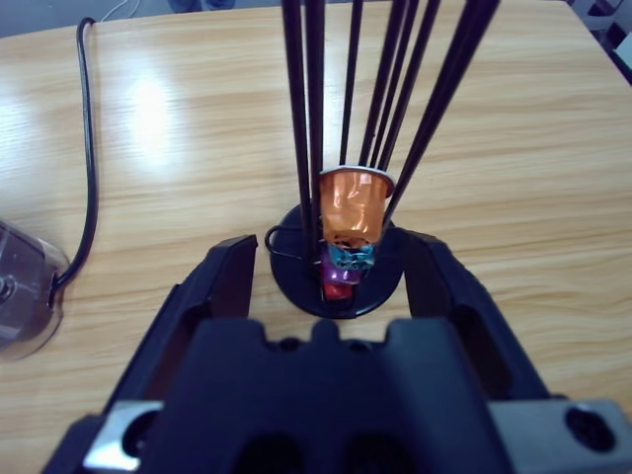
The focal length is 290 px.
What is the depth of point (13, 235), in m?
0.189
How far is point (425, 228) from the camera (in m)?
0.256
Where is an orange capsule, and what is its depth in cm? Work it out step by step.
Location: (354, 192)
Opposite edges: (321, 206), (384, 206)
Apparent size = 384 - 321 = 63 px
True size ~ 2.5 cm
Distance from the camera = focal length * true size / apparent size = 290 * 2.5 / 63 = 11.5 cm
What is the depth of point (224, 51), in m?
0.338
